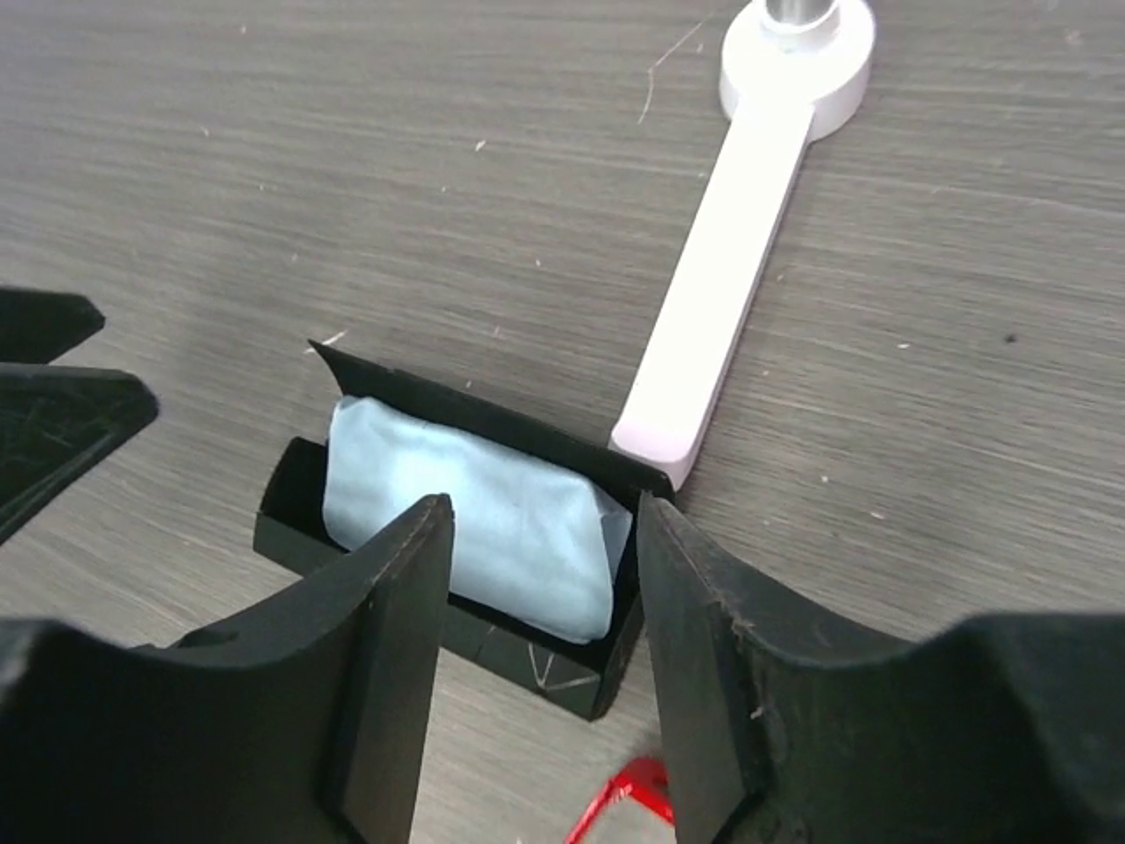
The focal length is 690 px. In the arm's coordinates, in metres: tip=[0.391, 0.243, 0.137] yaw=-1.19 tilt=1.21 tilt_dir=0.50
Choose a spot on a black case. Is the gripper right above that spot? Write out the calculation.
Black case: pixel (575, 677)
Going straight down, the gripper lands at: (645, 574)
Gap right in the picture ~ -0.020 m
Gap up in the picture ~ -0.036 m
Picture right, in the arm's axes = (cos(yaw), sin(yaw)) = (cos(-1.19), sin(-1.19)) = (0.372, -0.928)
Picture up, in the arm's axes = (-sin(yaw), cos(yaw)) = (0.928, 0.372)
Move = gap right * picture right + gap up * picture up = -0.020 * (0.372, -0.928) + (-0.036) * (0.928, 0.372) = (-0.041, 0.005) m
Goal = tip + move = (0.391, 0.243) + (-0.041, 0.005) = (0.350, 0.248) m
Length of the move = sqrt((-0.041)**2 + 0.005**2) = 0.041 m
Lined up (within 0.02 m)? 0.041 >= 0.02, so no
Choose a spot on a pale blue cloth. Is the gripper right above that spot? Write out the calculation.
Pale blue cloth: pixel (540, 537)
Going straight down, the gripper lands at: (645, 574)
Gap right in the picture ~ -0.038 m
Gap up in the picture ~ 0.014 m
Picture right, in the arm's axes = (cos(yaw), sin(yaw)) = (cos(-1.19), sin(-1.19)) = (0.372, -0.928)
Picture up, in the arm's axes = (-sin(yaw), cos(yaw)) = (0.928, 0.372)
Move = gap right * picture right + gap up * picture up = -0.038 * (0.372, -0.928) + 0.014 * (0.928, 0.372) = (-0.001, 0.040) m
Goal = tip + move = (0.391, 0.243) + (-0.001, 0.040) = (0.390, 0.283) m
Length of the move = sqrt((-0.001)**2 + 0.040**2) = 0.040 m
Lined up (within 0.02 m)? 0.040 >= 0.02, so no
